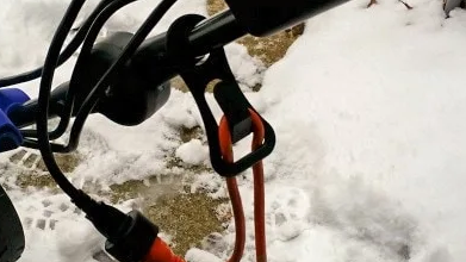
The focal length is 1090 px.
The spot at pixel (440, 119) and the cable clip at (222, 97): which of them is farther from the lens?
spot at pixel (440, 119)
how far between the cord connector at (124, 232) and the cable clip at (222, 97)
In m, please. Number only.
0.19
What is the direct line distance between the spot at pixel (197, 29) and the spot at pixel (194, 214), in m? Number only.
0.60
Guess how far the cord connector at (124, 232) is from the lens. In m, please. Number only.
1.08
Which is closer: the spot at pixel (197, 29), the spot at pixel (364, 113)?
spot at pixel (197, 29)
What is the distance between the camera and the spot at pixel (194, 214), in m? Number only.
1.54
What distance separates the spot at pixel (440, 119) from the spot at pixel (364, 113), in m? Number only.
0.11
